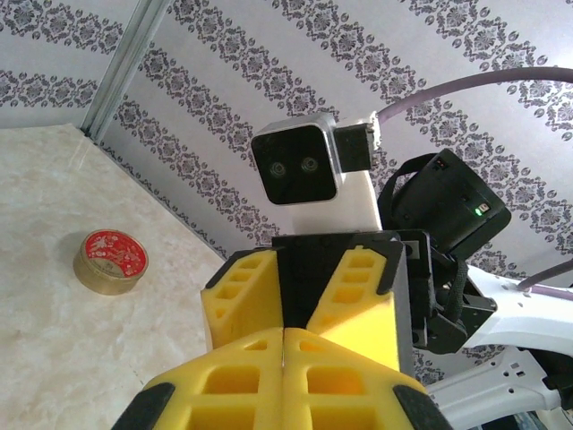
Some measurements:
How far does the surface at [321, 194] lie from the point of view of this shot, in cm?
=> ~18.1 cm.
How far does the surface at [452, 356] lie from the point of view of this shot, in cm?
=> ~72.9 cm.
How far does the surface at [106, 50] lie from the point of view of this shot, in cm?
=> ~71.2 cm.
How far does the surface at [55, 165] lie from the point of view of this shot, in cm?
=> ~63.8 cm.
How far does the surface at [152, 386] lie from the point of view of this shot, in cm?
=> ~6.3 cm.
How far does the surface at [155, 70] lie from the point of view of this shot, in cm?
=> ~75.3 cm.
